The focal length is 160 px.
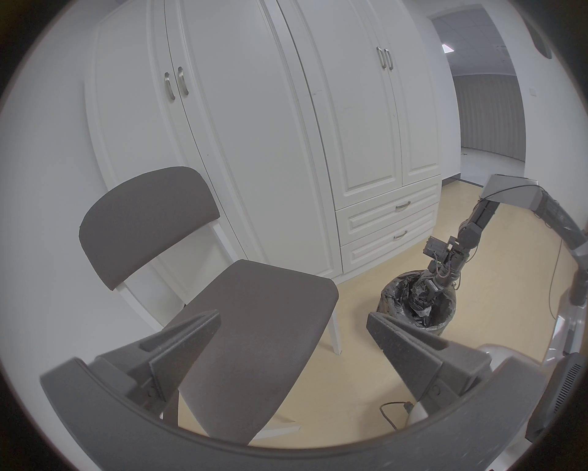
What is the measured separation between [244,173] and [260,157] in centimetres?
7.3

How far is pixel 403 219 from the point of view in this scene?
764 mm

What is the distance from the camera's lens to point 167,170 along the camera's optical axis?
34.9 cm

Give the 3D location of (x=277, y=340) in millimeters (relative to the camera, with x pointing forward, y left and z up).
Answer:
(256, 28, -190)

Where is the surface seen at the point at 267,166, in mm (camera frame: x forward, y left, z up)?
(497, 84, 231)

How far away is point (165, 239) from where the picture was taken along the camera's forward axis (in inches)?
13.67

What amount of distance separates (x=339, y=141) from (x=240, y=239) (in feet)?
1.702

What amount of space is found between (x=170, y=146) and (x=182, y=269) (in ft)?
1.502

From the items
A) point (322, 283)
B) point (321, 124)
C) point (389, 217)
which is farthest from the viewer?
point (389, 217)

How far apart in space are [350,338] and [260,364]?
1.712 feet

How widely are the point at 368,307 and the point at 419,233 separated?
2.020 ft

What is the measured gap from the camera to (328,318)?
28.7cm

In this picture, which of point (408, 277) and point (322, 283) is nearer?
point (322, 283)

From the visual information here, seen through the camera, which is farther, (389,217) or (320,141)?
(389,217)

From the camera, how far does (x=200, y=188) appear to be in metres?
0.425

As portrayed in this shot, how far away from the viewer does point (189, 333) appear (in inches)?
2.45

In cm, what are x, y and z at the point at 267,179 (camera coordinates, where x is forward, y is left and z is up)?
(51.7, 8.5, 19.2)

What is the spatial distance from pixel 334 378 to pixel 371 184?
2.631 ft

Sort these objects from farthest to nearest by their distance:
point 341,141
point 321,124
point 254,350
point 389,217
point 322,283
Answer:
point 389,217 → point 341,141 → point 321,124 → point 322,283 → point 254,350

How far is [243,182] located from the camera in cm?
50.0

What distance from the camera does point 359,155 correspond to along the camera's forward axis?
1.826 ft

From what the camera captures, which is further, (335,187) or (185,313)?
(335,187)

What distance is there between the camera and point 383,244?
803 millimetres
